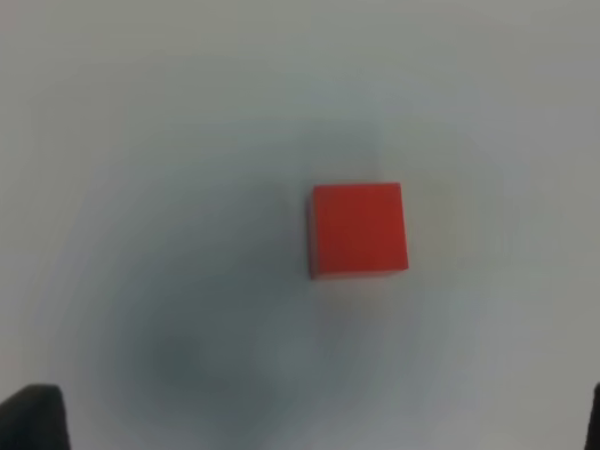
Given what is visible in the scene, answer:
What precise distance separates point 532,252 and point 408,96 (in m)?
0.102

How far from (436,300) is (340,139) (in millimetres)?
94

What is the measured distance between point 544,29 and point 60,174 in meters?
0.262

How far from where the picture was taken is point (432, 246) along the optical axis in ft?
1.128

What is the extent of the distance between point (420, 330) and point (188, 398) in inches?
4.49

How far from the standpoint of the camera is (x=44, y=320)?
0.320m

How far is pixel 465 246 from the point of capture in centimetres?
34.5

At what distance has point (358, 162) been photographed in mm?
350

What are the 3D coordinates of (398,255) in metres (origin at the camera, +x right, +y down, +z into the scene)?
(0.043, 0.013, 0.301)

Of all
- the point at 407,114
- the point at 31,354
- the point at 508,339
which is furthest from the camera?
the point at 407,114

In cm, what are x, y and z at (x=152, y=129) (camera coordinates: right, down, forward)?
(-7.3, -4.7, 34.6)

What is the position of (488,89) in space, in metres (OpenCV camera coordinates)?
(0.099, -0.071, 0.365)

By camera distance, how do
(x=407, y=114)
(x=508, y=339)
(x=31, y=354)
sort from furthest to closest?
(x=407, y=114)
(x=508, y=339)
(x=31, y=354)

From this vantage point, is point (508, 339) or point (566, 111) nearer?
point (508, 339)

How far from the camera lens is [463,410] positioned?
1.074 ft

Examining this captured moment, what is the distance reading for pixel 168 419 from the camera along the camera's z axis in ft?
1.035

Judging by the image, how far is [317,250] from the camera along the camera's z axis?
11.80 inches

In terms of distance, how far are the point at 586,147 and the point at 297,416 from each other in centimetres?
20.3

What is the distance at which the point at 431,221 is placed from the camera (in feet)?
1.137

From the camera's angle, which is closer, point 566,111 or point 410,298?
point 410,298

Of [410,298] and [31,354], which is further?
[410,298]

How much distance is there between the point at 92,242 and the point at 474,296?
0.186 m

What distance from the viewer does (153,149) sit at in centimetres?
34.4
